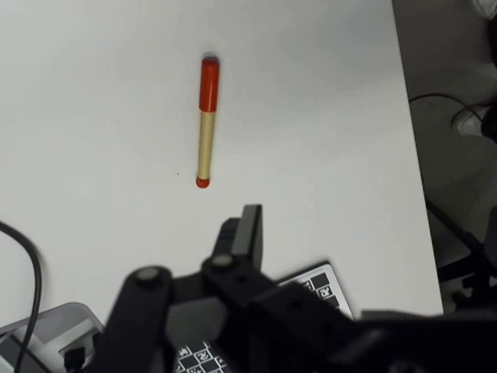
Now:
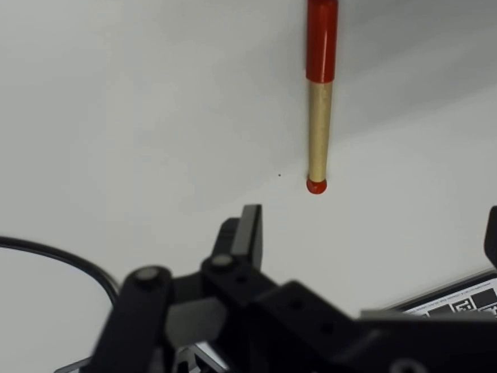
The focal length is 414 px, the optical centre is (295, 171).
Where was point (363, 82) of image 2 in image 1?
[235, 116]
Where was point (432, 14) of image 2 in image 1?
[276, 80]
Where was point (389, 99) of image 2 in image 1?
[251, 128]
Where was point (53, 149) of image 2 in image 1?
[12, 138]
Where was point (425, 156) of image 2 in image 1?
[276, 169]
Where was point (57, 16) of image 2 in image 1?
[39, 50]
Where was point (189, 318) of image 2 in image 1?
on the gripper
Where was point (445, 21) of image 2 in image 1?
[283, 85]
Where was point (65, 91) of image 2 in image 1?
[32, 98]
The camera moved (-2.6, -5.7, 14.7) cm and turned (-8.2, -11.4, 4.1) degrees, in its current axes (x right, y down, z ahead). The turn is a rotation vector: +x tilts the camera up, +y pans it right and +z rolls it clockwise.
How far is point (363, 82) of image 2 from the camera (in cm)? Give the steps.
Match in image 1: (235, 116)
Lens distortion: small
Corrected for the turn = (235, 116) rotated by (8.2, 11.4, -4.1) degrees = (311, 56)
Disparity in x = 311 - 363 = -52 px
Pixels from centre = 311 - 295 = 16 px
Depth = (focal length * move right - pixels from centre * move ahead) / disparity = (414 * (-2.6) - 16 * 14.7) / (-52) = (-1076.4 - 235.2) / (-52) = -1311.6 / (-52) = 25.2 cm
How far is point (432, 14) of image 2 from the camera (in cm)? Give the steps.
Match in image 1: (276, 80)
Lens distortion: small
Corrected for the turn = (276, 80) rotated by (8.2, 11.4, -4.1) degrees = (351, 13)
Disparity in x = 351 - 432 = -81 px
Pixels from centre = 351 - 295 = 56 px
Depth = (focal length * move right - pixels from centre * move ahead) / disparity = (414 * (-2.6) - 56 * 14.7) / (-81) = (-1076.4 - 823.2) / (-81) = -1899.6 / (-81) = 23.5 cm
